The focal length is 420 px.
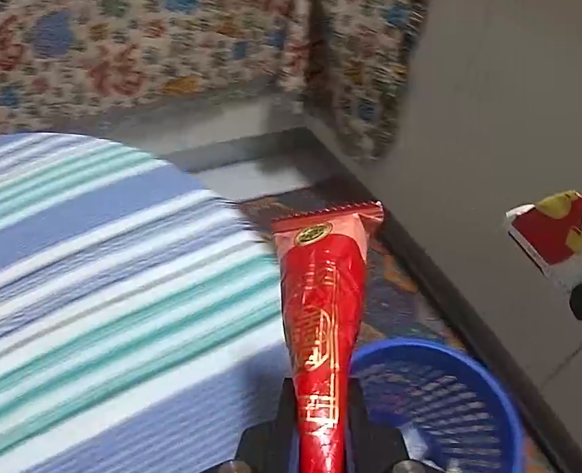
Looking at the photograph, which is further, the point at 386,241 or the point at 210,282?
the point at 386,241

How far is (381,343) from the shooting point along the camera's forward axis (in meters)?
0.47

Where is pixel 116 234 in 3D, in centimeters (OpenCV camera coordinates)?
(-12.7, -0.4, 28.5)

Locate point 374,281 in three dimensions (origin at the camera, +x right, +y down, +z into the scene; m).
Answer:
(0.180, 0.096, 0.882)

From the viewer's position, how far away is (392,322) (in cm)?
80.6

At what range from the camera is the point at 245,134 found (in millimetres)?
1072

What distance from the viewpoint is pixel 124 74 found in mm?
787

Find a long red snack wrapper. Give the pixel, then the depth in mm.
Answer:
(326, 311), 116 mm

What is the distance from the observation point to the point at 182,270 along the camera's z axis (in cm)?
26.6

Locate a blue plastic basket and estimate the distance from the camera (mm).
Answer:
(455, 421), 501 mm

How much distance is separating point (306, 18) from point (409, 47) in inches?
10.00

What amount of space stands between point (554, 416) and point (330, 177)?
825 mm

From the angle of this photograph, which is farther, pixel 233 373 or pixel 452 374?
pixel 452 374

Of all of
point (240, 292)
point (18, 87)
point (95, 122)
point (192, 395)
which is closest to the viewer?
point (192, 395)

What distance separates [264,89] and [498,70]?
0.60 metres

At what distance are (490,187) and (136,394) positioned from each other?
0.60 meters

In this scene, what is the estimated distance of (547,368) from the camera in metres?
0.57

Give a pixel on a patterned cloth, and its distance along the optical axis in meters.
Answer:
[108,27], 0.698 meters

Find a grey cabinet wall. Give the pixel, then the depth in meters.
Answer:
(563, 115), 0.454 meters

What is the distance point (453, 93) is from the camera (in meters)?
0.63

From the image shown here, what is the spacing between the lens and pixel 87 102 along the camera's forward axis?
78.5 centimetres
